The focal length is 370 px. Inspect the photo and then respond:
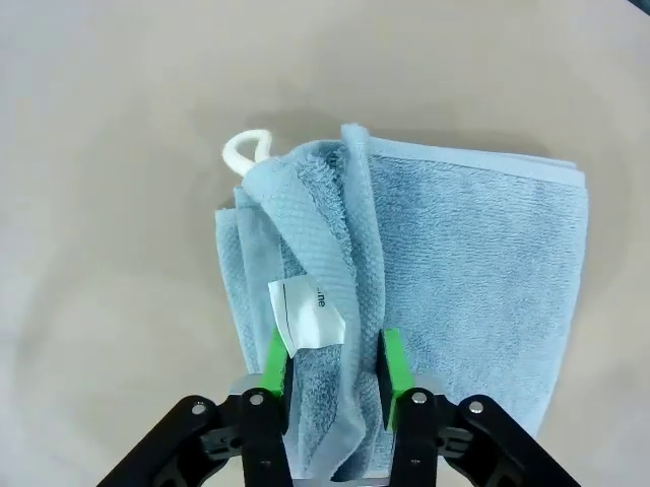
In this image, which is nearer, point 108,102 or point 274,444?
point 274,444

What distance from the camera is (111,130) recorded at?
15.4cm

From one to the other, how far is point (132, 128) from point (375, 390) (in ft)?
0.54

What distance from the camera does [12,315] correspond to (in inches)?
7.29

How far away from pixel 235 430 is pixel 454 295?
0.342ft

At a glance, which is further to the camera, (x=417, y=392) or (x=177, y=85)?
(x=177, y=85)

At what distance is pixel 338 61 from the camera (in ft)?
0.48

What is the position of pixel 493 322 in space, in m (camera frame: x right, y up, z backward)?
(0.076, -0.032, -0.154)

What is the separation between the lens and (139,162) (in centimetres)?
15.9

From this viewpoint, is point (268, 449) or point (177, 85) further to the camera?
point (177, 85)

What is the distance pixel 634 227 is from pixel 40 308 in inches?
14.75

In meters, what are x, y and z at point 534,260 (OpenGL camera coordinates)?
(0.092, -0.004, -0.145)

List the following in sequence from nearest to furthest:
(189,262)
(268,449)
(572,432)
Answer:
(268,449)
(189,262)
(572,432)

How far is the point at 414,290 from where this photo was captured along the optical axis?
0.15 m

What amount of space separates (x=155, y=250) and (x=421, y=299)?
0.13 meters

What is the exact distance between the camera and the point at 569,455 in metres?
0.22

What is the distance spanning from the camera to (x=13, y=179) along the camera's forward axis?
0.522 ft

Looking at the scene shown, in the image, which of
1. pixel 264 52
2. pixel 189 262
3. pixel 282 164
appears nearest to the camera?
pixel 282 164

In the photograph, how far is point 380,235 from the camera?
14.4 centimetres

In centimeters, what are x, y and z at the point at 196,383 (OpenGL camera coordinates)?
(-7.5, -7.6, -19.4)

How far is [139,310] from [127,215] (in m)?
0.05

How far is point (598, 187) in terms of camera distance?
0.16 m

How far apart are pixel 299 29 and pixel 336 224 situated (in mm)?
91
